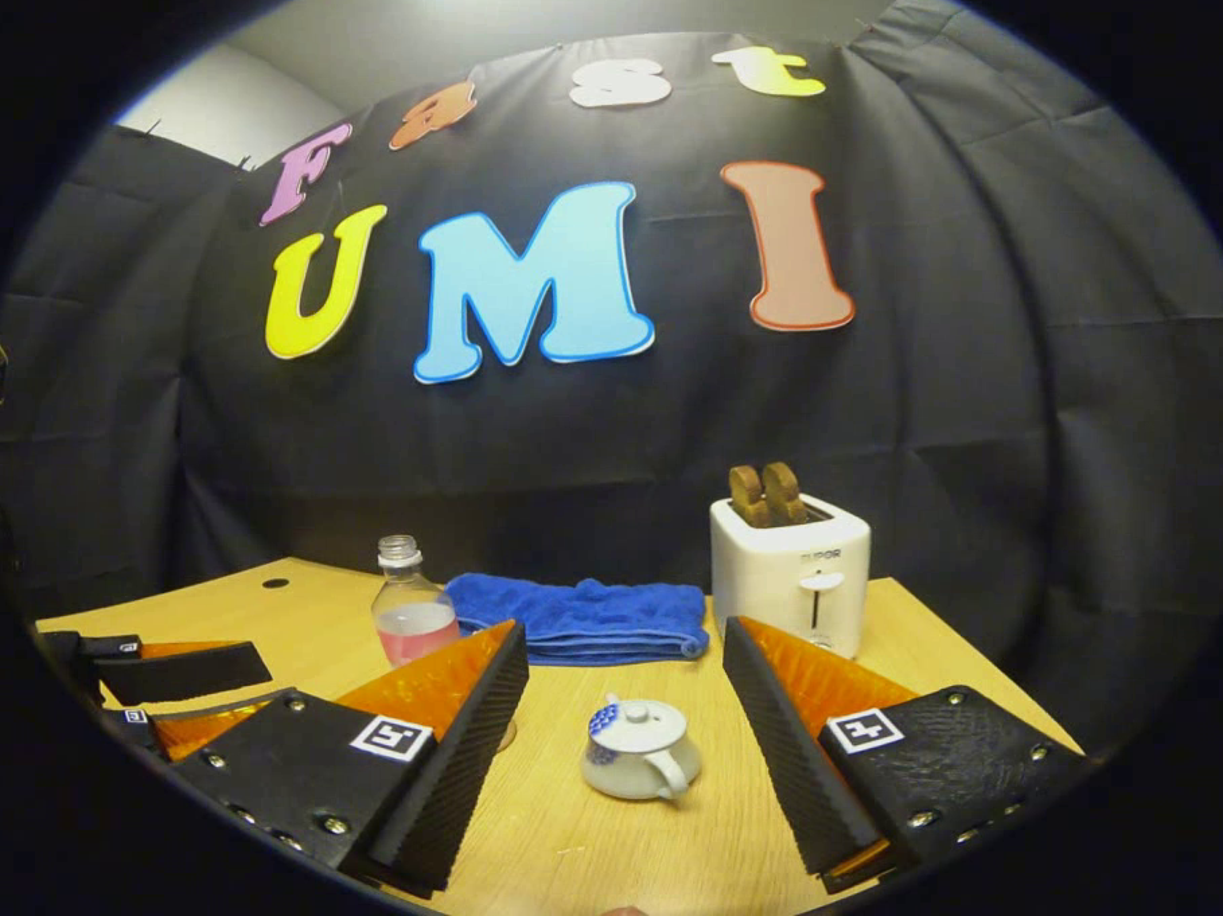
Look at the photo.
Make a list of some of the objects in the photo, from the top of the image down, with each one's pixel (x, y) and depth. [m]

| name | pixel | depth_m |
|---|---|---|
| blue letter M | [576, 253] | 0.542 |
| yellow letter U | [291, 334] | 0.587 |
| brown toast slice | [782, 491] | 0.400 |
| brown toast slice | [747, 498] | 0.400 |
| white toaster | [809, 580] | 0.301 |
| clear plastic bottle | [413, 616] | 0.233 |
| blue towel | [588, 623] | 0.432 |
| white ceramic teapot | [637, 749] | 0.187 |

